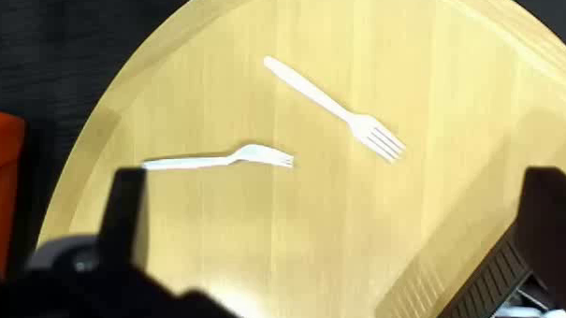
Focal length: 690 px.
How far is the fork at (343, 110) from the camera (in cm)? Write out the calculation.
Real span ~ 14.9 cm
Edge pixels: (282, 62), (400, 156)
Span in the image = sqrt((400 - 282)**2 + (156 - 62)**2) = 151 px
Depth = focal length * real span / span in the image = 690 * 14.9 / 151 = 68.1 cm
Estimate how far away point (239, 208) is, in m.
0.718
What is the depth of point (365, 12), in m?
0.662
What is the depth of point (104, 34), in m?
1.268
